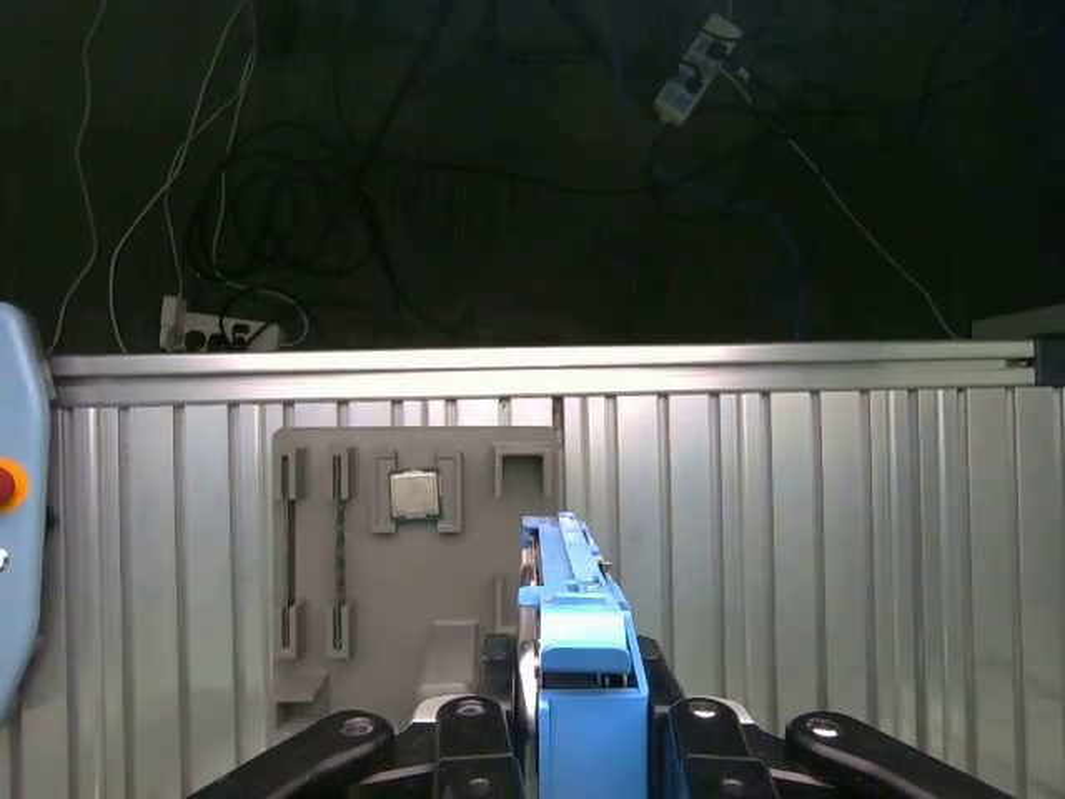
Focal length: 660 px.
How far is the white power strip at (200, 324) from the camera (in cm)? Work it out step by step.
Actual size ≈ 20.0 cm
Endpoints: (160, 324), (267, 324)
Size in the image = 267 - 160 = 107 px
Depth = focal length × actual size / size in the image = 660 × 20.0 / 107 = 123.4 cm
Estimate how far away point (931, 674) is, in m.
0.511
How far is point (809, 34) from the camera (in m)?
1.361
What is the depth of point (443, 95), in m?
1.319
